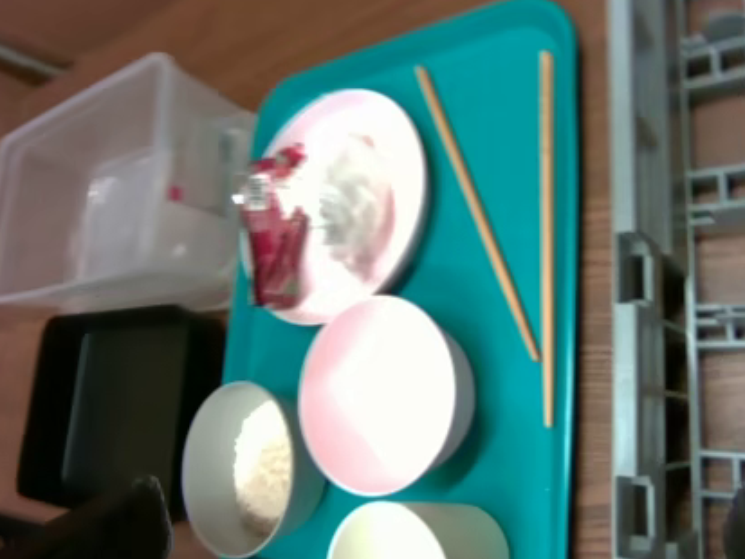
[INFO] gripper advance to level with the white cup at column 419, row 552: 5.4 inches
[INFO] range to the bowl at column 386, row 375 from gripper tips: 12.0 inches
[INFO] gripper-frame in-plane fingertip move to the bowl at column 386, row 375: 1.6 inches left, 5.7 inches down
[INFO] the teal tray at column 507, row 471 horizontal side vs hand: right
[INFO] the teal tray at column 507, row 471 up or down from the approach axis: down
